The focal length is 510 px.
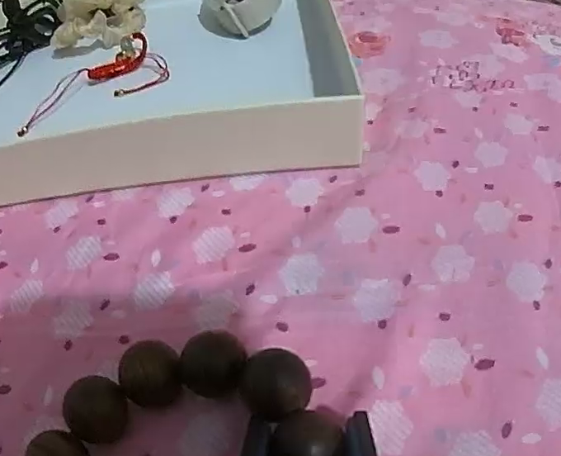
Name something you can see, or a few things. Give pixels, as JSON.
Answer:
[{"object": "wooden bracelet", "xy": [142, 397]}]

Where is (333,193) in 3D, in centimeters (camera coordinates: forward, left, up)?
(19.5, -2.0, 1.3)

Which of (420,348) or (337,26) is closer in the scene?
(420,348)

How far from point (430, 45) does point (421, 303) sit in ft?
0.61

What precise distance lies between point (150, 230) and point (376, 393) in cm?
10.5

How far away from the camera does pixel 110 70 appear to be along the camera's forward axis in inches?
10.94

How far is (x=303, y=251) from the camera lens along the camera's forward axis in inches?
6.90

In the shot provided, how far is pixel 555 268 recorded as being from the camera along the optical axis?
0.16 metres

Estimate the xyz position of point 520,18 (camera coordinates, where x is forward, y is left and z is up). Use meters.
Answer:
(0.313, -0.167, 0.154)

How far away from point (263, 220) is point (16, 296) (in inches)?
3.88

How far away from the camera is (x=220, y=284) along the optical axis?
16.9 centimetres

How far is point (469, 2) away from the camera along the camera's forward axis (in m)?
0.33

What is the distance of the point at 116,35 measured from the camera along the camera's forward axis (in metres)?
0.32

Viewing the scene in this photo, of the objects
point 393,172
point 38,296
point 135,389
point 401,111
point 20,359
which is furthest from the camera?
point 401,111

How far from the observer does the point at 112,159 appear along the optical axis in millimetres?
199

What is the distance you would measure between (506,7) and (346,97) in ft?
0.77

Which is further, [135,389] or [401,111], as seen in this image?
[401,111]

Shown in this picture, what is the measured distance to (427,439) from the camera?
124 millimetres
